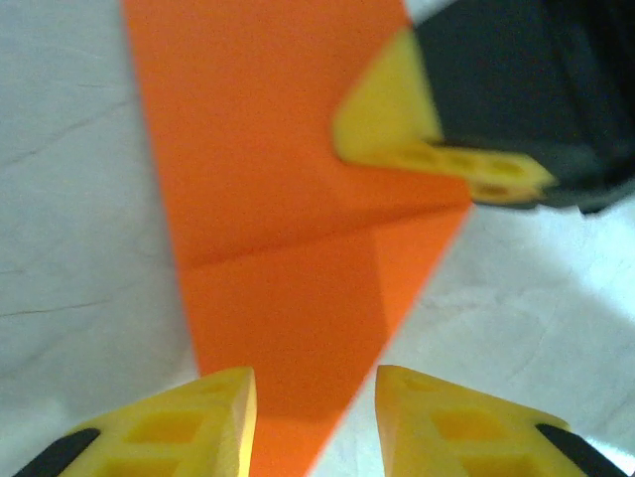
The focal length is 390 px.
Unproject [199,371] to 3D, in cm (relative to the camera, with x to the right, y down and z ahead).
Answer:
(-3.4, 4.0, 11.7)

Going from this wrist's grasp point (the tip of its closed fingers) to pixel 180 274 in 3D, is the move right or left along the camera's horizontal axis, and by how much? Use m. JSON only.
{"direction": "left", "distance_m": 0.043}

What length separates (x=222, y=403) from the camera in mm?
71

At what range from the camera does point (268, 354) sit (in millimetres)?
117

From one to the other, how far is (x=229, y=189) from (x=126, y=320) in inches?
2.12

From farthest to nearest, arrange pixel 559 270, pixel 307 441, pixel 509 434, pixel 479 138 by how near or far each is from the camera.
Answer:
pixel 559 270, pixel 307 441, pixel 479 138, pixel 509 434

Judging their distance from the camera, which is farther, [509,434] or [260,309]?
[260,309]

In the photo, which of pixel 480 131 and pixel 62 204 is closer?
pixel 480 131

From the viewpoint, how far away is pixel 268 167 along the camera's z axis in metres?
0.131

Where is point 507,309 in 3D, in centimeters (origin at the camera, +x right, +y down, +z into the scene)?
(9.5, 3.4, 18.9)

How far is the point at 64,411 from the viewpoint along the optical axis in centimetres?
11.6

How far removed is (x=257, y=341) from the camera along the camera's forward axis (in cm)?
11.8

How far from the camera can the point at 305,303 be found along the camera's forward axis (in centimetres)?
11.8

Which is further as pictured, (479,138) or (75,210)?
(75,210)

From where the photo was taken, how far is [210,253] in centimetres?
12.6

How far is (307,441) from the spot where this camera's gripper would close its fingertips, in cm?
3.5

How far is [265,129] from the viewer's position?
133 millimetres

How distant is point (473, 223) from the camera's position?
0.612 feet

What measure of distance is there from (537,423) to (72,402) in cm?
12.4

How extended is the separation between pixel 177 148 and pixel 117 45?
0.042 metres

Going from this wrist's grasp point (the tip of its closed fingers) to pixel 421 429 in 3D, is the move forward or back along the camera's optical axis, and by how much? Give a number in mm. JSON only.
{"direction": "back", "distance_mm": 30}

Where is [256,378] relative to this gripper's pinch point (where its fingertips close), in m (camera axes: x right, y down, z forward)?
(-0.017, 0.006, 0.023)

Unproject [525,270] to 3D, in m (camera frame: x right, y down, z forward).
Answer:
(0.108, 0.016, 0.196)

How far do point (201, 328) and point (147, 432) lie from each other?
0.052m

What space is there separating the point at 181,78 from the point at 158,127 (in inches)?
0.77

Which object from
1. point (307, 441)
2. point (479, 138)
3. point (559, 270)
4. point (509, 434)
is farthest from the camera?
point (559, 270)

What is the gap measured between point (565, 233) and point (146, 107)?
0.215m
